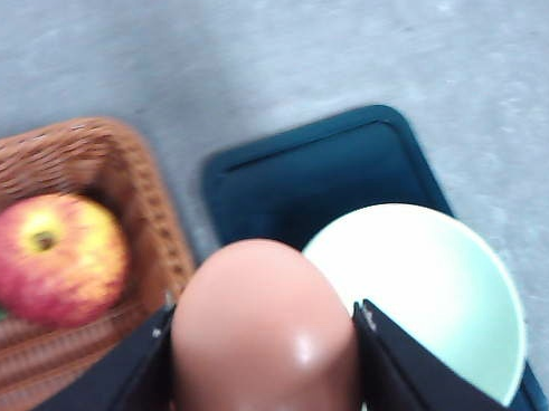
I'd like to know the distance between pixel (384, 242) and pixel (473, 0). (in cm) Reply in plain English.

The Euclidean distance from pixel (384, 242) to pixel (473, 0) measures 24.4 centimeters.

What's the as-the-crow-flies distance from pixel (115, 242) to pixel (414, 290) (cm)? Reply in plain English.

From pixel (115, 242) to pixel (414, 290) it is 19.4 centimeters.

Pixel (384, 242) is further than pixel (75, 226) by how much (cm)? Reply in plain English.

Subtracting the depth of pixel (75, 226) from that of pixel (384, 242) gives 6.7 centimeters.

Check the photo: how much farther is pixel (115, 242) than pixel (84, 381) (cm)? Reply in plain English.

The extra depth of pixel (115, 242) over pixel (84, 381) is 19.0 centimeters.

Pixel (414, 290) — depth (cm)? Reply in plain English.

Measured from the camera, pixel (414, 290) is 34.1 centimeters away.

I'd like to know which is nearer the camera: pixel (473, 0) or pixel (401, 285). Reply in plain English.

Checking pixel (473, 0) against pixel (401, 285), the one with less depth is pixel (401, 285).

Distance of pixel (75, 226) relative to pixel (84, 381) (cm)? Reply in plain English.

In the real scene, pixel (84, 381) and pixel (75, 226) are separated by 18.8 centimeters, point to point.

